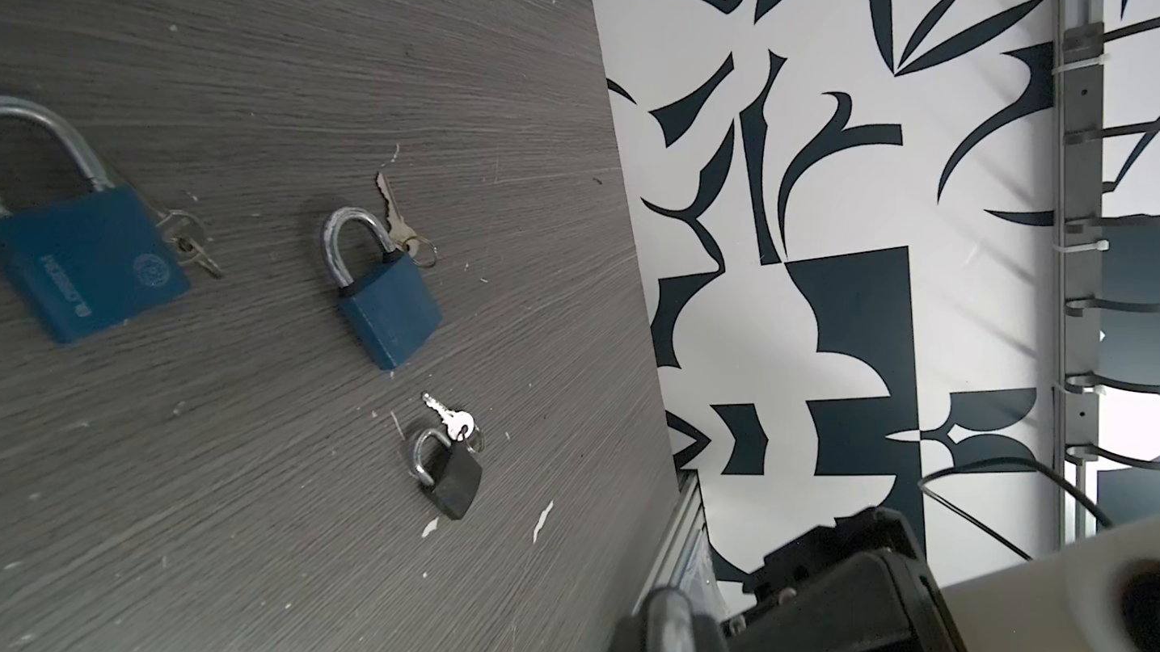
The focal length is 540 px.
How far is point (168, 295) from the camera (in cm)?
17.8
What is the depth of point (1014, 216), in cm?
55.9
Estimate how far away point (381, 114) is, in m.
0.287
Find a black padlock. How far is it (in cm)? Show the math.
Location: (445, 471)
Endpoints: (423, 430), (471, 502)
Size in the image = √((471 - 423)² + (502 - 430)²) = 87 px
Real size ≈ 4.7 cm
Depth = focal length · real size / size in the image = 540 · 4.7 / 87 = 29.2 cm
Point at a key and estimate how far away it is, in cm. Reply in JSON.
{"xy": [456, 420], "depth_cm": 31.5}
